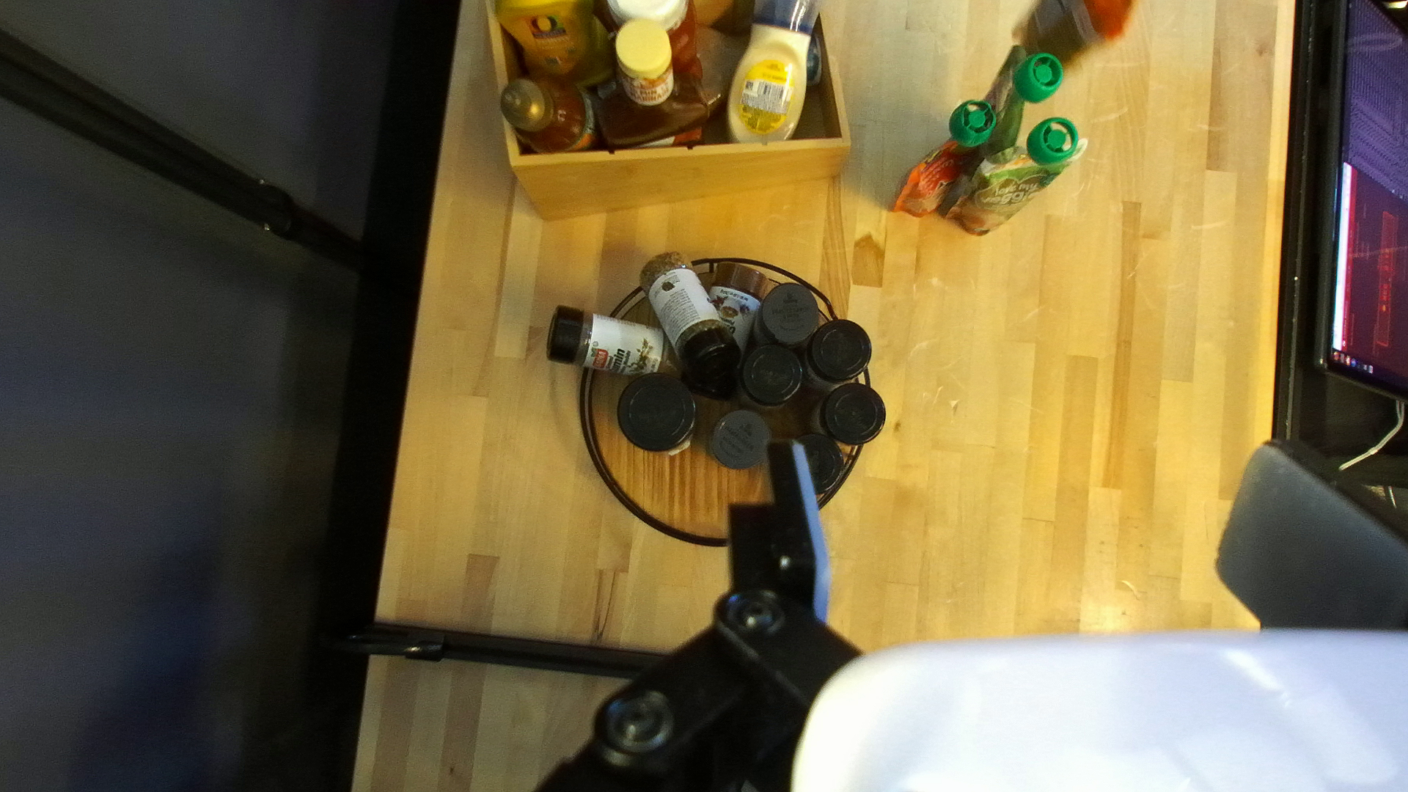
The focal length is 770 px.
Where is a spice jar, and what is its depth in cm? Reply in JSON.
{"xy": [697, 331], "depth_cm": 57.1}
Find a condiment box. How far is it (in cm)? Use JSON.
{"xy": [579, 182], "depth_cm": 62.3}
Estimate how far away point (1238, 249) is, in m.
0.690
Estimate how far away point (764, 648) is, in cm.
9.9
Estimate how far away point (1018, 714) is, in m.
0.072
